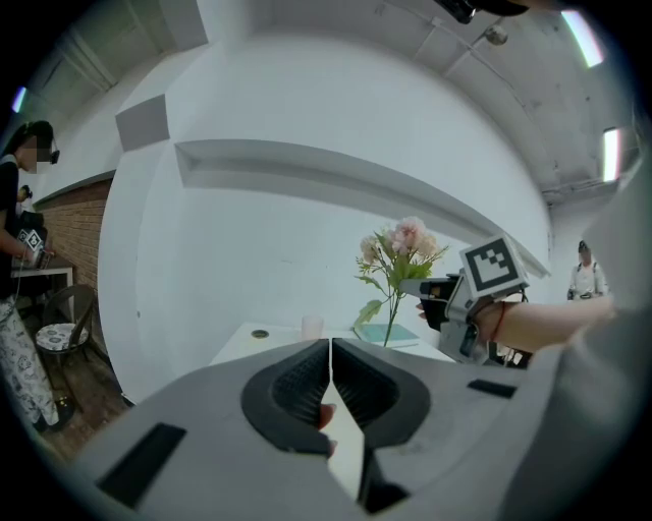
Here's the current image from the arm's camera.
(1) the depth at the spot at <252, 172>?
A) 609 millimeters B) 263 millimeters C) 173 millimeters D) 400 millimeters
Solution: A)
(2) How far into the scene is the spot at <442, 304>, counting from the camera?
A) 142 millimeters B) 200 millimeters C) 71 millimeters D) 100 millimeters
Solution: B)
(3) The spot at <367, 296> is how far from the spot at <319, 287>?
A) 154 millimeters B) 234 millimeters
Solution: B)
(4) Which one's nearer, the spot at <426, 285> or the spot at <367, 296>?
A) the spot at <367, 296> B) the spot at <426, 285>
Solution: B)
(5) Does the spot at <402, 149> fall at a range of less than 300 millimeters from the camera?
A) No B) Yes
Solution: A)
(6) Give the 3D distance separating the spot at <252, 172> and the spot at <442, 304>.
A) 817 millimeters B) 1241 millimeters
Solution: A)
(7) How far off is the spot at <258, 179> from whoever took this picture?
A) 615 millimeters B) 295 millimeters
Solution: A)
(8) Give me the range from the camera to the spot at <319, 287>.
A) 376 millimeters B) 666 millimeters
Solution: B)
